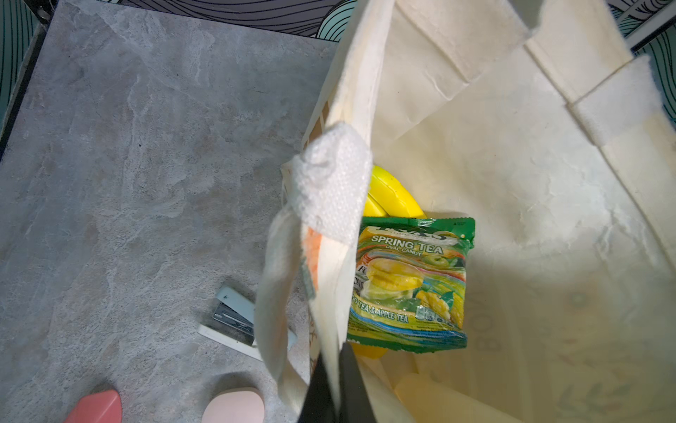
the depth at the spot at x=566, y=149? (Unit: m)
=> 0.174
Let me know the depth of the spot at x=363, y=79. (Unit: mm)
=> 83
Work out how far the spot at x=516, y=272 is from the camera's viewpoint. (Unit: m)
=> 0.246
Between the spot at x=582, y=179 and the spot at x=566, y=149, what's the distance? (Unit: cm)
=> 2.9
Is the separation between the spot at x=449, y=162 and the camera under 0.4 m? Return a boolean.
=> true
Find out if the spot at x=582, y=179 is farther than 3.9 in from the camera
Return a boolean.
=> true
